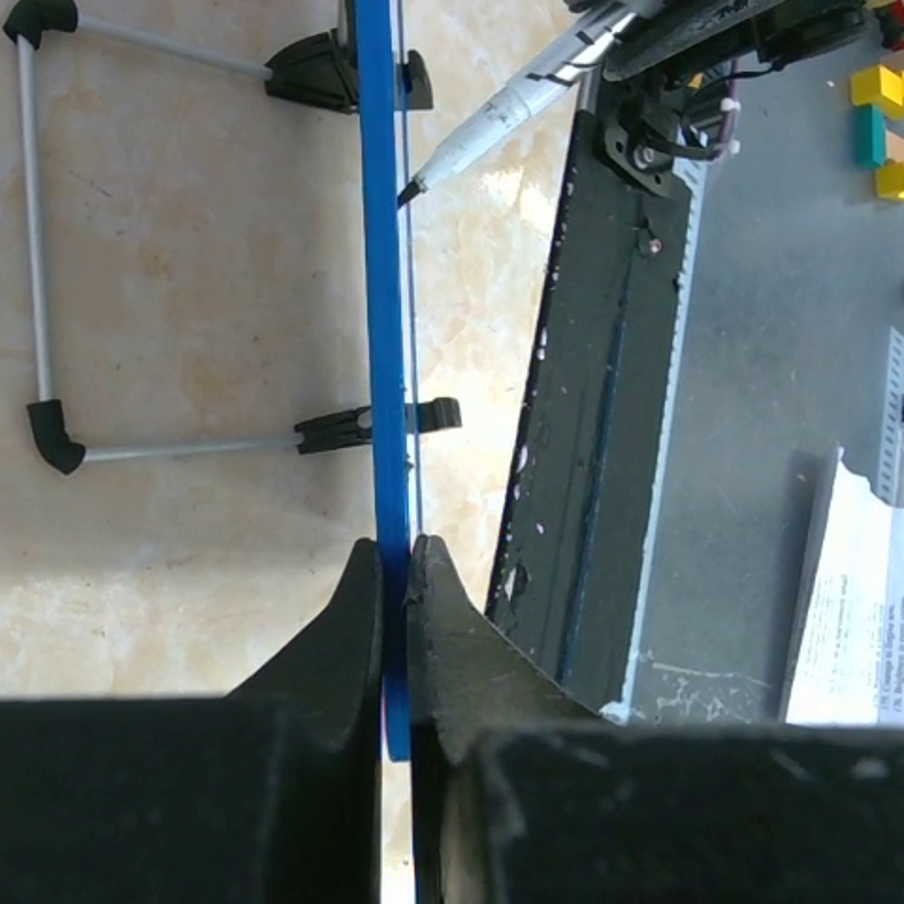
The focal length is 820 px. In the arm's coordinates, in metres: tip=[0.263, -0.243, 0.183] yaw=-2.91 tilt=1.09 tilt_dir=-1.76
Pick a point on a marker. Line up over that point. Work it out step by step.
Marker: pixel (575, 51)
Going straight down, the gripper lands at: (102, 534)
Error right in the image ≈ 0.040 m
Error up in the image ≈ 0.107 m
Image right, in the arm's axes = (cos(yaw), sin(yaw)) = (cos(-2.91), sin(-2.91)) = (-0.973, -0.230)
Image up, in the arm's axes = (-sin(yaw), cos(yaw)) = (0.230, -0.973)
Move = error right × image right + error up × image up = 0.040 × (-0.973, -0.230) + 0.107 × (0.230, -0.973) = (-0.014, -0.113) m
Goal = tip + move = (0.263, -0.243) + (-0.014, -0.113) = (0.249, -0.356) m
Length of the move = √((-0.014)² + (-0.113)²) = 0.114 m
Lined up before the move (within 0.02 m)? 0.114 ≥ 0.02, so no
